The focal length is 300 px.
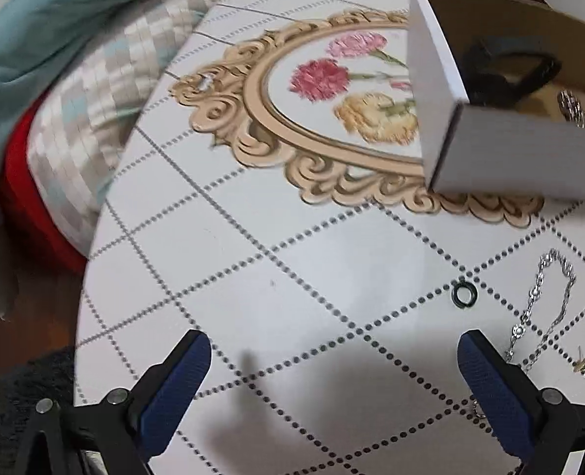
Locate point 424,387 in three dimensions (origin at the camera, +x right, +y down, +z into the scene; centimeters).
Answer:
(6.2, 7.2, 12.2)

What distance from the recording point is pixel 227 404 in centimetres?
14.1

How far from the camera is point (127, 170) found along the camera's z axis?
214 mm

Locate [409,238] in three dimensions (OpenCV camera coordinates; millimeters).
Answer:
(60, 1, 148)

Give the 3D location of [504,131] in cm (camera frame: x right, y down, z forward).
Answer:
(8.4, -4.4, 9.4)

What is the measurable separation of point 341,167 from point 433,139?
0.190ft

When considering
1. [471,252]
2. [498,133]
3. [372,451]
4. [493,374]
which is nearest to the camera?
[493,374]

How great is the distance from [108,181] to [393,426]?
29.4 centimetres

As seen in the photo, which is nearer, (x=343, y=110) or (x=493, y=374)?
(x=493, y=374)

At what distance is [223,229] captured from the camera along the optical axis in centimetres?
17.5

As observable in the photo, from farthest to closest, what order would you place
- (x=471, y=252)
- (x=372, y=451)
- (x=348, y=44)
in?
(x=348, y=44)
(x=471, y=252)
(x=372, y=451)

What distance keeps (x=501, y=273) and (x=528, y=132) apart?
0.076m

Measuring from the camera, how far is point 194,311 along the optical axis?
0.531 feet

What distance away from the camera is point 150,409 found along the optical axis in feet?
0.220

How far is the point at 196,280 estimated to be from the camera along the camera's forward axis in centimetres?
16.8

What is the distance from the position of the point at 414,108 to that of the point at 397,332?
5.59 inches

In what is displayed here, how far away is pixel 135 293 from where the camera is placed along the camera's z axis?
0.575ft

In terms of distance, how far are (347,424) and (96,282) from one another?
190 mm

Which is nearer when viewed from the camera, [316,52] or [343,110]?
[343,110]

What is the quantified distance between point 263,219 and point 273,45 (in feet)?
0.554

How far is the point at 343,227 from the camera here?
0.520 feet

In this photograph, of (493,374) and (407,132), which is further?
(407,132)

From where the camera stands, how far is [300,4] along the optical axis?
250mm
